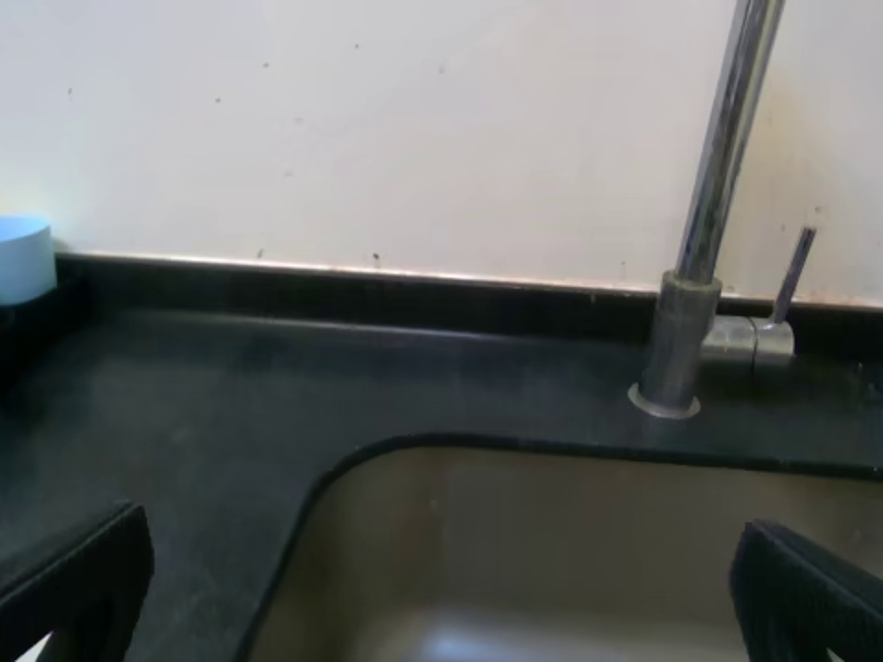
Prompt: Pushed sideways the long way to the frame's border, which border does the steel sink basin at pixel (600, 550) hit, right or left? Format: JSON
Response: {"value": "left"}

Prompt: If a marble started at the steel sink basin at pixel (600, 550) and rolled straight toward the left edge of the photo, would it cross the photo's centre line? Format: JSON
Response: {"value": "yes"}

